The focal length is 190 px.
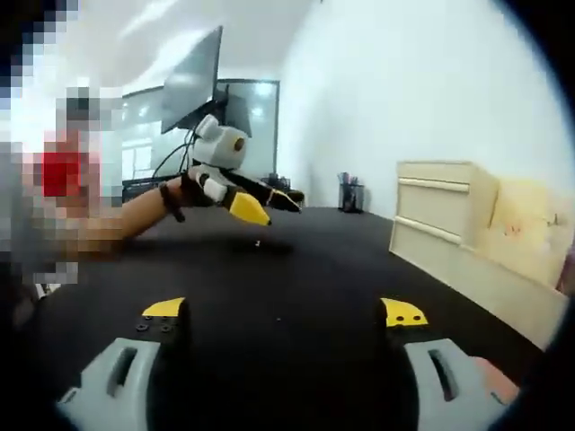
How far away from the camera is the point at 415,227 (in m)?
0.221

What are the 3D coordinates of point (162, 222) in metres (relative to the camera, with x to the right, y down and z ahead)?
(-0.309, 0.019, 0.407)

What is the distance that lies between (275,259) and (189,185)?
169 millimetres

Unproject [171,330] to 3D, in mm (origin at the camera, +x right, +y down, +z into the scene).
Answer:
(-50, 51, 60)

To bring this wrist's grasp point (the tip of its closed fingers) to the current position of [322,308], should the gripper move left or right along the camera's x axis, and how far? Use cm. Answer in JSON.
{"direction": "right", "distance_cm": 2.1}

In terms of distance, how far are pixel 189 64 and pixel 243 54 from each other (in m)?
1.724

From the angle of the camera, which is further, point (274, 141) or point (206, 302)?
point (274, 141)

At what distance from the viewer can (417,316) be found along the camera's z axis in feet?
0.238

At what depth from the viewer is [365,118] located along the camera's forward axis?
61.4 centimetres

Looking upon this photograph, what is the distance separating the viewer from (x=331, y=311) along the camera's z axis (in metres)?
0.144

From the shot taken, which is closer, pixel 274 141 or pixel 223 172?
pixel 223 172

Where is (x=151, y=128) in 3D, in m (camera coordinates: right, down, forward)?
(-1.989, -1.277, 2.098)

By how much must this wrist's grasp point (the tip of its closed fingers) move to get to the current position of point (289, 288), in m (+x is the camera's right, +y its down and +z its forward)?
(-0.007, 0.019, 0.053)

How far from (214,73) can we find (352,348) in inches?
29.01

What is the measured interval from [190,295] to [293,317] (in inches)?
3.84

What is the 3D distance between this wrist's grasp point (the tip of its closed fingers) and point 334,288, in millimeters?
70

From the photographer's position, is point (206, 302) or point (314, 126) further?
point (314, 126)

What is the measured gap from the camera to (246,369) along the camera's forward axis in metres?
0.084

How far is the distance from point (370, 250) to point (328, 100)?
0.926 metres

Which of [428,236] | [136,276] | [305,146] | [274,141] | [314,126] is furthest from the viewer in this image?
[274,141]

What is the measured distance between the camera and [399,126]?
0.452 meters

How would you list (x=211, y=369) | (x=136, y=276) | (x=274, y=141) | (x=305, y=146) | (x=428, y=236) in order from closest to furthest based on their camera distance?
(x=211, y=369) → (x=136, y=276) → (x=428, y=236) → (x=305, y=146) → (x=274, y=141)

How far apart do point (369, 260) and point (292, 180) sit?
5.011 ft

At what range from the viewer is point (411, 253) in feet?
0.746

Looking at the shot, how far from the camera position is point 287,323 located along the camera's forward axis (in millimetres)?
130

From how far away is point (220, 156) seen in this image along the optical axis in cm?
25.2

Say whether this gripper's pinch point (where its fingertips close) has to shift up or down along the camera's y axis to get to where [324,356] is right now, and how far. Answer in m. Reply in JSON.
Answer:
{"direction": "down", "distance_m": 0.036}
